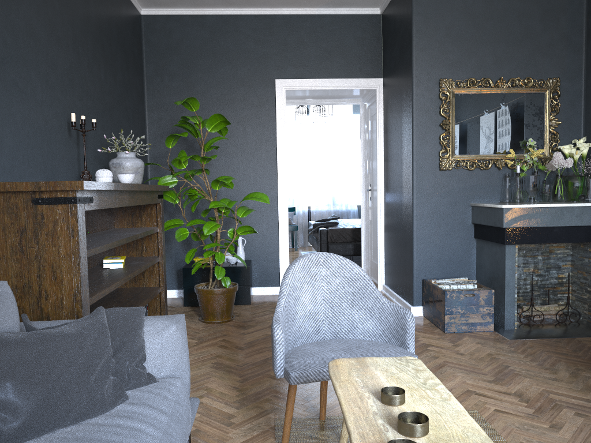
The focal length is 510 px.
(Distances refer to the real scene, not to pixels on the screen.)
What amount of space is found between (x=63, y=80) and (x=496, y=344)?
11.1 ft

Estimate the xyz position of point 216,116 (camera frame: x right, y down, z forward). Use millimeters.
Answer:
(-650, -926, 4194)

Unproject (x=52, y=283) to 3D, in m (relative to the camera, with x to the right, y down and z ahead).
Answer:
(-1.07, 0.24, 2.25)

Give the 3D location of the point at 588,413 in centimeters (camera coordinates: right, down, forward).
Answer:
(143, 89, 249)

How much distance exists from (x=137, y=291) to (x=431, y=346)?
2.22 m

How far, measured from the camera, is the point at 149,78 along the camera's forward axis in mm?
5310

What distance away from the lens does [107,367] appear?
166cm

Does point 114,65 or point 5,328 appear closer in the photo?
point 5,328

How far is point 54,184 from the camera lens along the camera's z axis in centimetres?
218

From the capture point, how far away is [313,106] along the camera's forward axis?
992 centimetres

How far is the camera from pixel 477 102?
4347 mm

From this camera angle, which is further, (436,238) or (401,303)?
(401,303)

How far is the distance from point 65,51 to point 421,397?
3.03m

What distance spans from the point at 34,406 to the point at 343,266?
4.68 feet

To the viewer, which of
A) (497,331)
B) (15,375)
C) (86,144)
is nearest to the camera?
(15,375)

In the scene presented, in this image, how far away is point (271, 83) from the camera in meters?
5.38

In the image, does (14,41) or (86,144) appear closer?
(14,41)

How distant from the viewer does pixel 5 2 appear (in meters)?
2.49

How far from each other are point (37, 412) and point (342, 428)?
0.89m

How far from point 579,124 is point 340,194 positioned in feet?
19.1

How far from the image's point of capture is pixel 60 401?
4.83 ft

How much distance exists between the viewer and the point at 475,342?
144 inches

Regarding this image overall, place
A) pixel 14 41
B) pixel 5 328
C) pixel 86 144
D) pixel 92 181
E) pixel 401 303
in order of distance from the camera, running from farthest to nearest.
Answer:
1. pixel 401 303
2. pixel 86 144
3. pixel 14 41
4. pixel 92 181
5. pixel 5 328
